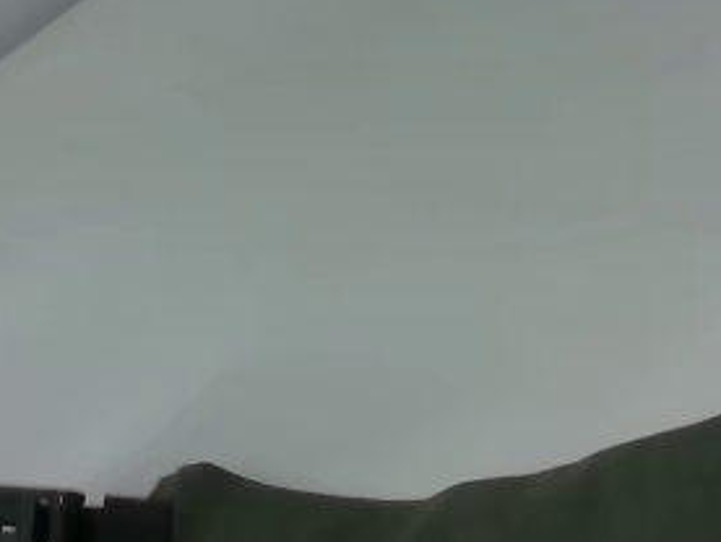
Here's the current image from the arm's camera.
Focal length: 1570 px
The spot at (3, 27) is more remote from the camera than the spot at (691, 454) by 0.57 metres.
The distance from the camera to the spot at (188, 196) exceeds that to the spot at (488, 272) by 0.15 metres.
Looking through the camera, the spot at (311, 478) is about 0.49 metres away.
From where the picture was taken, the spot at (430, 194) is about 0.61 metres away.
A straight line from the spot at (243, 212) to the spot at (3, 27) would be 0.41 metres long.
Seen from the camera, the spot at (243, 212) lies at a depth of 0.66 metres.
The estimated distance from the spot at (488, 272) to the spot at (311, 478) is 0.11 metres.
